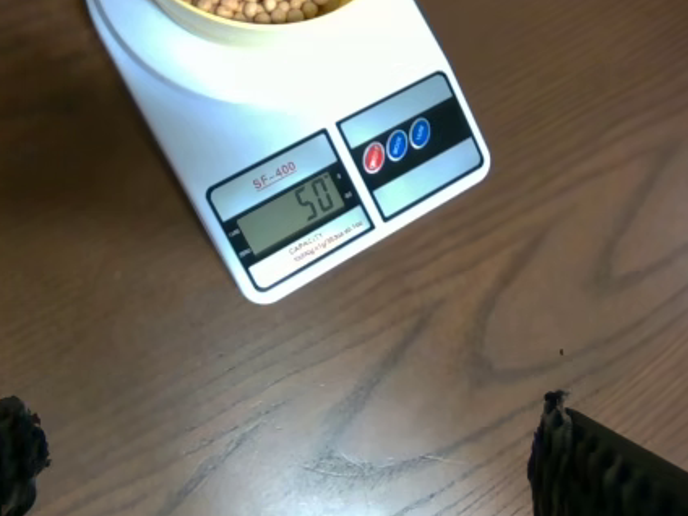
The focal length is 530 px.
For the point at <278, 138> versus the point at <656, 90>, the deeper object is the point at <656, 90>.
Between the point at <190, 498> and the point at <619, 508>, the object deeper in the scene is the point at <190, 498>.
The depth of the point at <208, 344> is 252 mm.
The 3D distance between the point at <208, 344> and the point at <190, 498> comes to 73 mm.
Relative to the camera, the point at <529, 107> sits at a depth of 318 mm.
